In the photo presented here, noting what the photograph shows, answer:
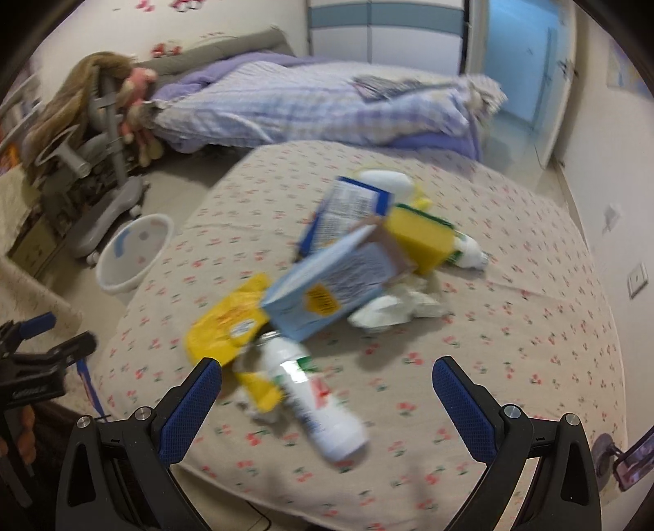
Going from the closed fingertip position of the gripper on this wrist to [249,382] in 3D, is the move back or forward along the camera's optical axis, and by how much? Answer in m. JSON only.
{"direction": "forward", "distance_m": 0.043}

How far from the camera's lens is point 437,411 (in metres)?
0.186

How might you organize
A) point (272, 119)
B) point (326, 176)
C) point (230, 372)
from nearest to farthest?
1. point (230, 372)
2. point (326, 176)
3. point (272, 119)

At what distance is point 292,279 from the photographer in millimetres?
195

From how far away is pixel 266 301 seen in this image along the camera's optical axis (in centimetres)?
19.9

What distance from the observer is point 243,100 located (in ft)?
2.058

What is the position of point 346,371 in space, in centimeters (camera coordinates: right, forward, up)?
(1.5, 21.2, -7.3)

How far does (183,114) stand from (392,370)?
1301 millimetres

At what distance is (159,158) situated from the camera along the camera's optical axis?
1.237m

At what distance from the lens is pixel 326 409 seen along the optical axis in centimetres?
16.1

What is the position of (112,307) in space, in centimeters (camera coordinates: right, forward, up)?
(-76.3, 64.3, -6.8)

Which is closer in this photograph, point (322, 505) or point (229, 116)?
point (322, 505)

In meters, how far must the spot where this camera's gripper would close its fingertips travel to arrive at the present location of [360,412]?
0.094

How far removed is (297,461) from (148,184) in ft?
5.173

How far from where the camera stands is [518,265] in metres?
0.281

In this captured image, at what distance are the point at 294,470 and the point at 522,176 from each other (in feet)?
6.045

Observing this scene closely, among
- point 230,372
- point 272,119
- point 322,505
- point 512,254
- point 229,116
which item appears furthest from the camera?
point 229,116

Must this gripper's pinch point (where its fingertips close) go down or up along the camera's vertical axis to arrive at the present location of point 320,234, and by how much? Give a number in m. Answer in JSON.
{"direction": "up", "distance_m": 0.089}

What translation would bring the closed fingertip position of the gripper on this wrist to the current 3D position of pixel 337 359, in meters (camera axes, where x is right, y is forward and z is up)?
(0.006, 0.090, -0.027)

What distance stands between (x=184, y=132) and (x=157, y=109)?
1.372 feet

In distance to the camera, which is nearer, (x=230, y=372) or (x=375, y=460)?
(x=375, y=460)

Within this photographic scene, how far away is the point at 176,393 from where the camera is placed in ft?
0.246

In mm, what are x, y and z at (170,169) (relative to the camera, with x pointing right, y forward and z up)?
(-983, 1211, 734)

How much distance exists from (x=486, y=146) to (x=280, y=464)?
2048 mm

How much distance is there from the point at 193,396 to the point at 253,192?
37.6cm

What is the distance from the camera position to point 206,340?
21.1 cm

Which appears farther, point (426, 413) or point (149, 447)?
point (426, 413)
